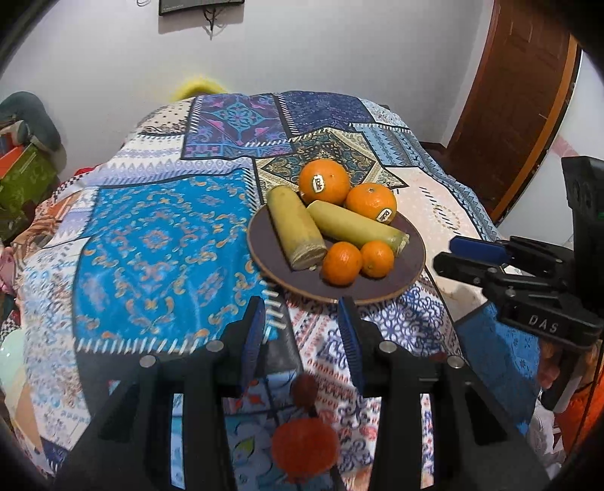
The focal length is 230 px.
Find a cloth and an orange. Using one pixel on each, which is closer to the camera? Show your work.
Cloth: pixel (145, 264), depth ≈ 19.5 cm
Orange: pixel (324, 179), depth ≈ 26.3 cm
Comparison: 19.5 < 26.3
Closer to the camera: cloth
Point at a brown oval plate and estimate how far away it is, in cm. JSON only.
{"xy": [263, 243], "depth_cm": 22.7}
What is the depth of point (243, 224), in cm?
24.5
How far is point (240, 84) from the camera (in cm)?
96.9
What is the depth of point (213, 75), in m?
0.874
